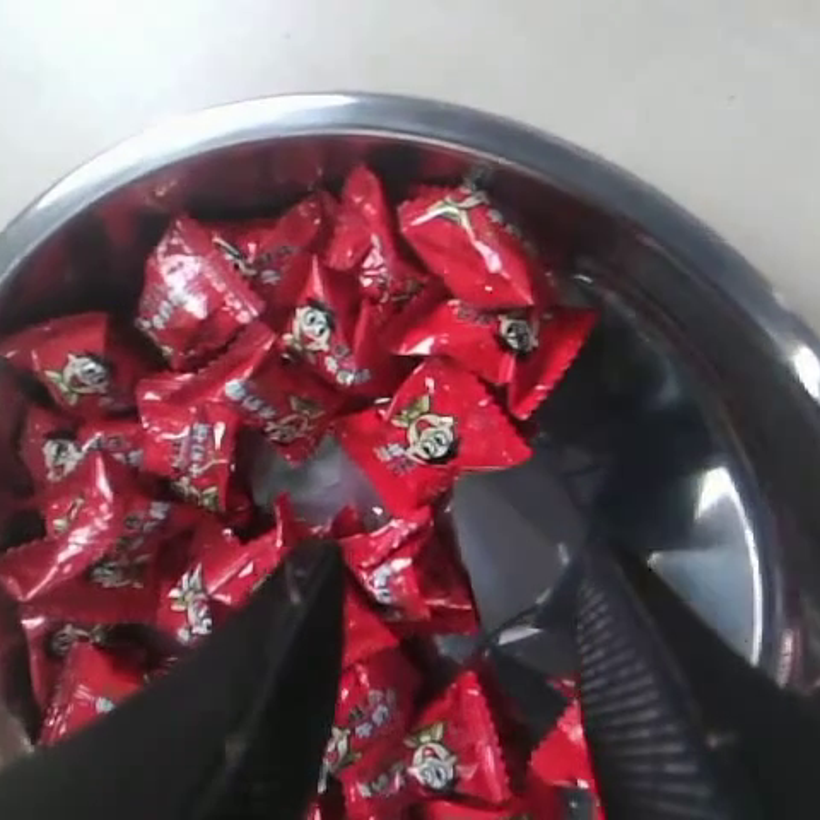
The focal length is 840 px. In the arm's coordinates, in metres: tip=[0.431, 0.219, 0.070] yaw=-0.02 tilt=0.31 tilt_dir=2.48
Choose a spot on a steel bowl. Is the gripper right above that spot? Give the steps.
Steel bowl: at (754, 494)
Where the gripper would land: (549, 445)
Offset right in the image ≈ 0.048 m
Offset up in the image ≈ -0.007 m
Image right, in the arm's axes = (cos(yaw), sin(yaw)) = (cos(-0.02), sin(-0.02)) = (1.000, -0.020)
Image up, in the arm's axes = (-sin(yaw), cos(yaw)) = (0.020, 1.000)
Move = offset right · image right + offset up · image up = 0.048 · (1.000, -0.020) + (-0.007) · (0.020, 1.000) = (0.048, -0.008) m
Goal = tip + move = (0.431, 0.219) + (0.048, -0.008) = (0.479, 0.211) m
Distance to move = √(0.048² + (-0.008)²) = 0.049 m
Lined up (within 0.02 m)? 0.049 ≥ 0.02, so no
